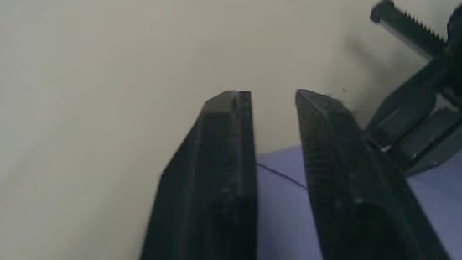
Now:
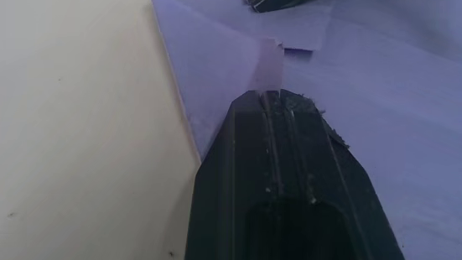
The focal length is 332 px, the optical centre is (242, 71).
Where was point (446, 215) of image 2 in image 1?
out of view
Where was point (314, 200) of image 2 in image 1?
on the gripper
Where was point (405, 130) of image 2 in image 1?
out of view
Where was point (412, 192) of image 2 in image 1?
out of view
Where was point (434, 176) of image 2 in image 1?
out of view
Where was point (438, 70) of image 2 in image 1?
out of view
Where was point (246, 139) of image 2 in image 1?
on the gripper
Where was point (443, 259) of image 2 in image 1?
out of view
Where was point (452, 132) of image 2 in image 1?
out of view
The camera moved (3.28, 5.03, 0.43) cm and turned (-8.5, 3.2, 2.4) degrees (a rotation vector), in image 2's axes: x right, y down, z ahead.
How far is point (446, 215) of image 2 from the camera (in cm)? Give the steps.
In image 1: out of view, so can't triangulate
Estimated depth ≈ 8.7 cm
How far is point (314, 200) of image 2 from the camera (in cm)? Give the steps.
In image 1: it moves with the camera, so can't triangulate
Estimated depth ≈ 5.5 cm
